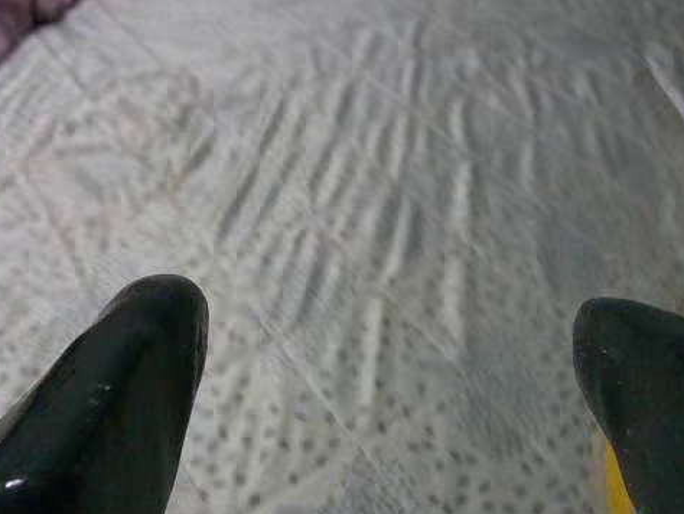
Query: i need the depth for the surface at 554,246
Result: 530 mm
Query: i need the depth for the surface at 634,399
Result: 83 mm
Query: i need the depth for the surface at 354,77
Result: 704 mm
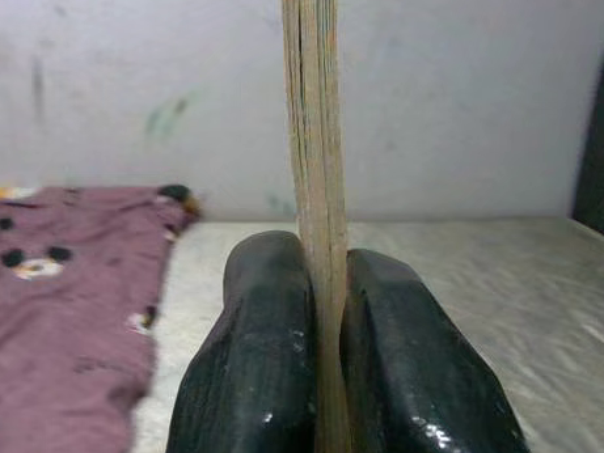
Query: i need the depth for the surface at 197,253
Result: 1218 mm
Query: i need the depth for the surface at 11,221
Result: 1203 mm
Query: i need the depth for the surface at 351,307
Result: 81 mm
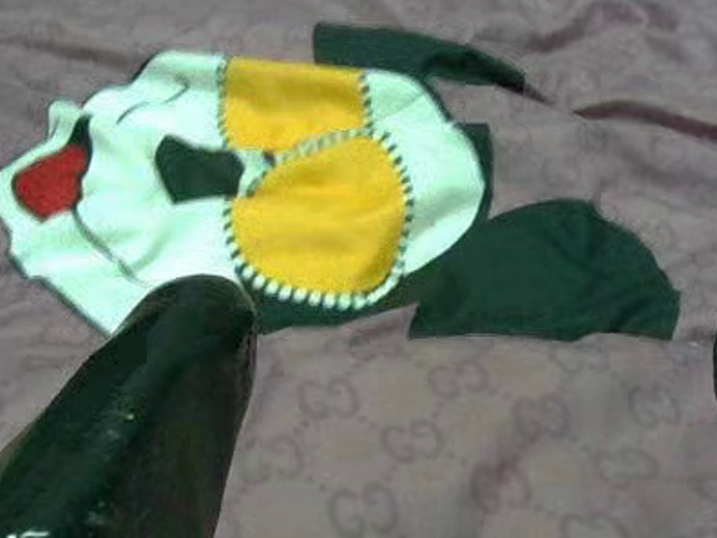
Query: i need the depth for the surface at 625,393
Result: 206 mm
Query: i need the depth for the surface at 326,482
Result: 185 mm
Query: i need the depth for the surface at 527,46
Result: 400 mm
